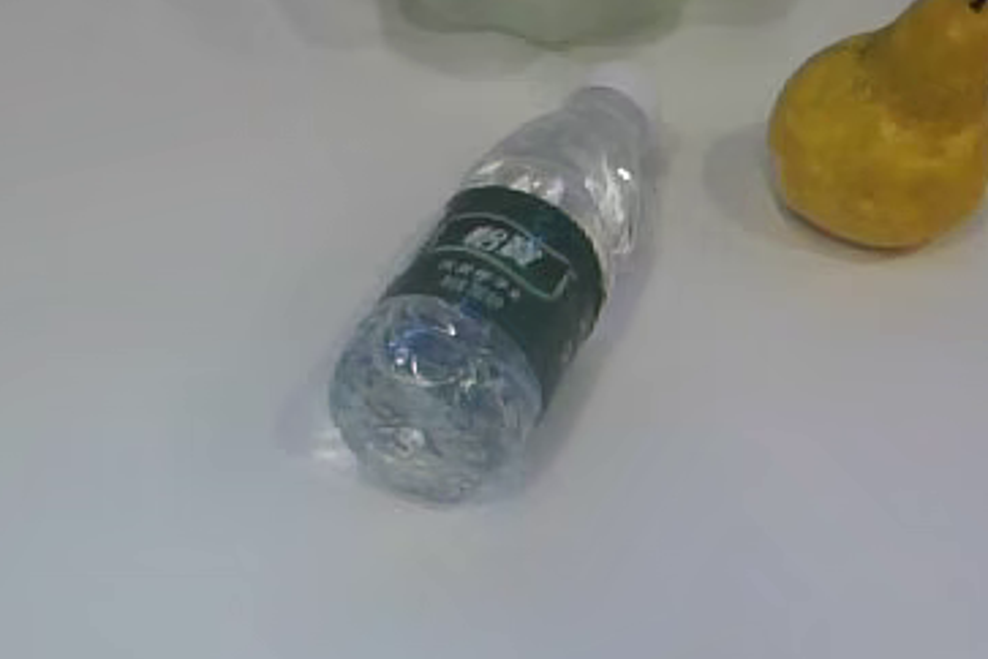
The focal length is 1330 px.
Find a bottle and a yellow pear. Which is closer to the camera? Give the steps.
Bottle: at (453, 368), depth ~ 38.3 cm
Yellow pear: at (880, 123), depth ~ 43.4 cm
Depths: 38.3 < 43.4
Answer: bottle
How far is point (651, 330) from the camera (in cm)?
45.6
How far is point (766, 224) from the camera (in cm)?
48.5
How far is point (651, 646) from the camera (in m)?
0.382
